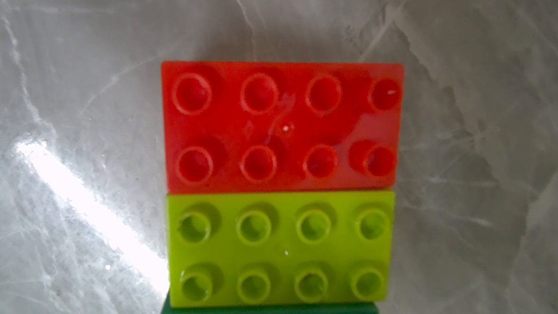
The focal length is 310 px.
the lime brick near (x=255, y=248) length: 6 centimeters
the lime brick near (x=255, y=248) - width: 3 centimeters
the lime brick near (x=255, y=248) z distance from camera: 9 centimeters
